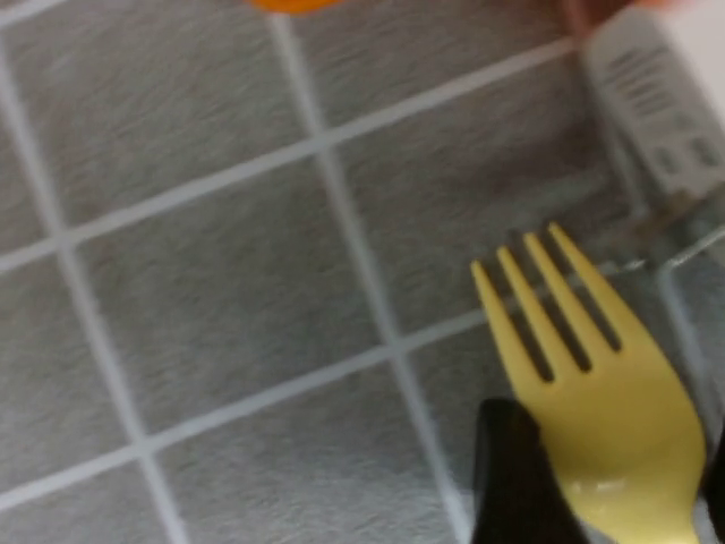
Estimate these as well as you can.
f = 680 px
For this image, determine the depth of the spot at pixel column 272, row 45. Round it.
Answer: 13 cm
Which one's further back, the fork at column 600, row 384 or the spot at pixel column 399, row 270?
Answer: The spot at pixel column 399, row 270
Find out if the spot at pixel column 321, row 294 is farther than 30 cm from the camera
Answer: Nope
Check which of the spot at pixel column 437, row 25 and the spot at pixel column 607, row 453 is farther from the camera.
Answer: The spot at pixel column 437, row 25
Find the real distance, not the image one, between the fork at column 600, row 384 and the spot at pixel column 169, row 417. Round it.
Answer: 8 cm
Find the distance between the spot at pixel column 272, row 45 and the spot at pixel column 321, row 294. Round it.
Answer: 5 cm
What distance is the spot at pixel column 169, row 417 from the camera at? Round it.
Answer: 13 cm
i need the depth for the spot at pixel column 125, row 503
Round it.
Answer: 13 cm
